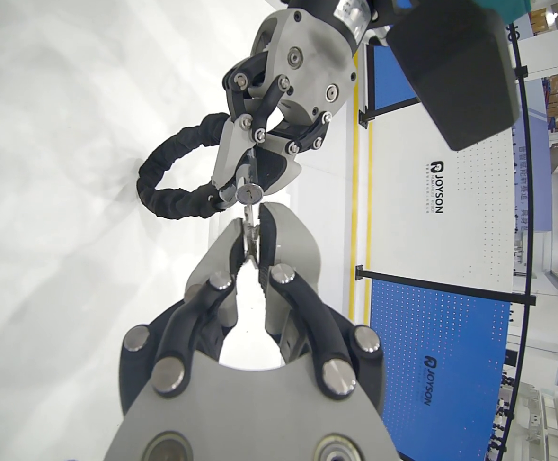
Which of pixel x=471, y=253 or the keyhole at x=250, y=195 is the shorter distance from the camera? Return JSON. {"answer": "keyhole at x=250, y=195"}
Distance from camera: which is greater, pixel x=240, y=131 or pixel x=265, y=243? Return JSON. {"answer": "pixel x=240, y=131"}
Which is at a greater distance from the camera, pixel x=324, y=181 or pixel x=143, y=141? Return JSON. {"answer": "pixel x=324, y=181"}
What is the depth value of pixel x=173, y=103 (centimeters)? Return JSON. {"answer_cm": 39.2}
So how far away from us is pixel x=131, y=94 in this picture (centimeters)? Return JSON. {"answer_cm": 34.1}
Tell me the distance between pixel x=173, y=103 and the keyhole at x=250, y=195. Use centimeters. Return JSON. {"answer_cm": 37.8}
